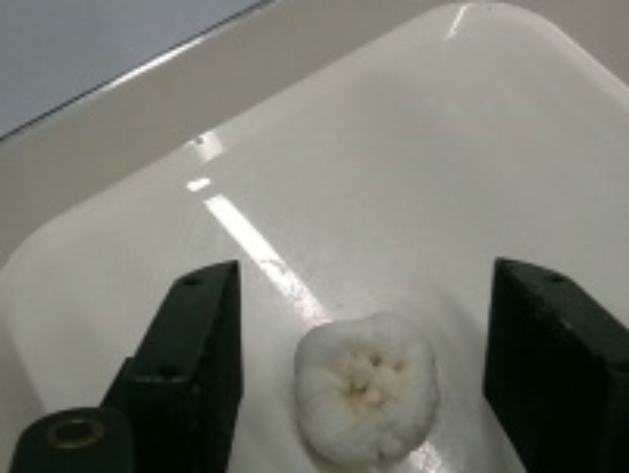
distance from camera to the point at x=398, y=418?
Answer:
Looks like 10.2 cm.
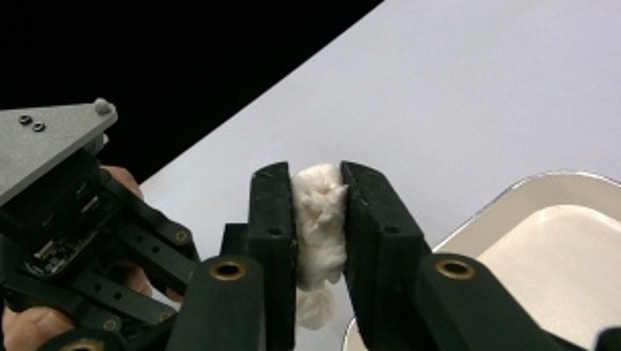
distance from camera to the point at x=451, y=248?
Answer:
Looks like 23.0 cm.
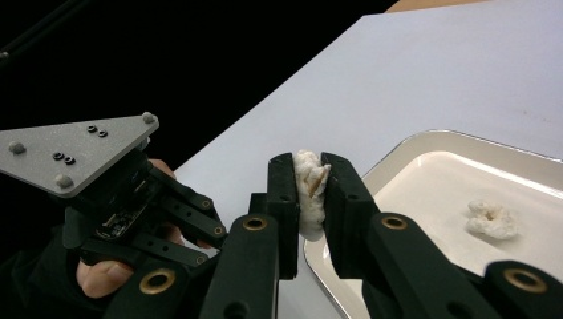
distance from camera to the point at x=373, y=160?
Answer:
Looks like 27.1 cm.
